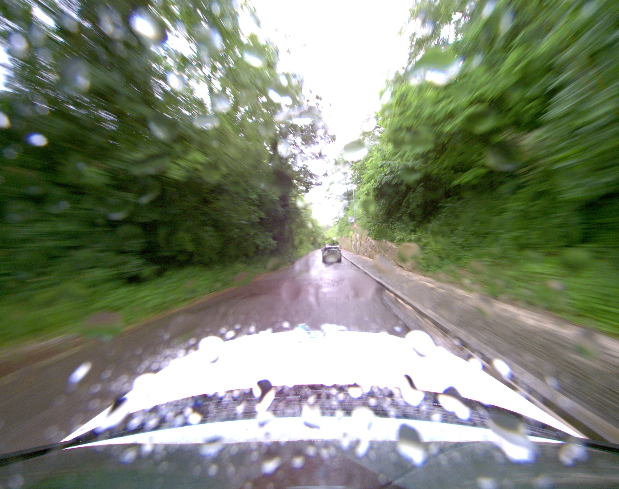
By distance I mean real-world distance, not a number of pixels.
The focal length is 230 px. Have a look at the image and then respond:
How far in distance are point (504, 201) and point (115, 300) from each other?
36.2 ft

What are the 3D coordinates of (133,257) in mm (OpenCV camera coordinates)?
(-4251, 347, 5453)

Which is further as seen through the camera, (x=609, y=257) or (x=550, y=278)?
(x=550, y=278)

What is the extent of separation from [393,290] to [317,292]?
2.30 meters

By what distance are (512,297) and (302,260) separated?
1929 cm

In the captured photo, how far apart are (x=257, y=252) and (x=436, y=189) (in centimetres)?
1206

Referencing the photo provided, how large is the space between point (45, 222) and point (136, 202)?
1446 mm

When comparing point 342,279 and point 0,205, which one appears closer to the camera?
point 0,205

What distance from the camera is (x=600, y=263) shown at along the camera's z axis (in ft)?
12.4

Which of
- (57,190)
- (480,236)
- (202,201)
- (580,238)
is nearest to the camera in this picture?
(57,190)

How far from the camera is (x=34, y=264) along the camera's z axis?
461cm

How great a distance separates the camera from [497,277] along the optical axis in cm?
571

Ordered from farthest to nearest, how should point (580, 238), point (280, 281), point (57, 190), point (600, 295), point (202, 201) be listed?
point (202, 201), point (280, 281), point (580, 238), point (57, 190), point (600, 295)

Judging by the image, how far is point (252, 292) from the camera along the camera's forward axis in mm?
7627

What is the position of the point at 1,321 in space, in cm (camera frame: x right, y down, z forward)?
(-471, 117, 349)

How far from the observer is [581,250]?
4585 millimetres

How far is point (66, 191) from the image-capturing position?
4.55 meters

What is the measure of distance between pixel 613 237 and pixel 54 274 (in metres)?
10.5

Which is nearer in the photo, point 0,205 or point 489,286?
point 0,205

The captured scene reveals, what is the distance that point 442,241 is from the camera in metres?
9.23

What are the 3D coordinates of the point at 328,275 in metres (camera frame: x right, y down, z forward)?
(0.71, 1.57, 11.38)

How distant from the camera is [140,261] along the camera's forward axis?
548 centimetres

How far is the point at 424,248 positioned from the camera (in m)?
10.5
